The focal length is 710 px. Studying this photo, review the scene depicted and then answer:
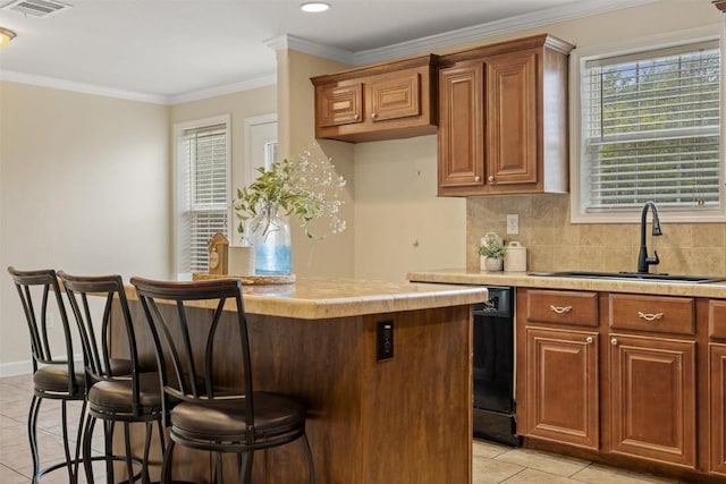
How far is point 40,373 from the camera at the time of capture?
2791 mm

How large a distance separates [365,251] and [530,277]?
5.96ft

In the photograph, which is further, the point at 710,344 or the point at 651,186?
the point at 651,186

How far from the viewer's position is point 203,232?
676 centimetres

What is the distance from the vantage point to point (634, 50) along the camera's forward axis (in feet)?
12.9

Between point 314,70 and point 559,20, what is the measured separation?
1.70m

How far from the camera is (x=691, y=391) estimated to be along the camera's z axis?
10.4 feet

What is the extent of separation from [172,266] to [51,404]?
2190 millimetres

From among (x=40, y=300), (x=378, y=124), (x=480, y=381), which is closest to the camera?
(x=480, y=381)

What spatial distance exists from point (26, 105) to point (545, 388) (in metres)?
4.73

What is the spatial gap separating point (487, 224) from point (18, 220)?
3837 millimetres

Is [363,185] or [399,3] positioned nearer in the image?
[399,3]

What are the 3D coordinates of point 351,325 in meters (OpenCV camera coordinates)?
(-0.04, 0.25, 2.13)

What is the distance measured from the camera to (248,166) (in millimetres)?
6203

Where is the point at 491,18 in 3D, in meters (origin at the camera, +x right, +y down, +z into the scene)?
(0.79, -1.37, 4.37)

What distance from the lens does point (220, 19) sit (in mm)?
4426

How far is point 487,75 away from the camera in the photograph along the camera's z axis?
4.14 m

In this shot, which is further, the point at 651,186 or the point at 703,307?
the point at 651,186

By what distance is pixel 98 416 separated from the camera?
94.7 inches

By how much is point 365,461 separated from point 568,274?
2.31 metres

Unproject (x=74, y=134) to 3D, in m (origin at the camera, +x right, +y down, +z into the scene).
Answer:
(-2.51, -0.94, 6.19)

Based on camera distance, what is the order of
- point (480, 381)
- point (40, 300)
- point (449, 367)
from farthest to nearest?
point (40, 300) > point (480, 381) > point (449, 367)

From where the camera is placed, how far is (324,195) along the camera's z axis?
5078 mm
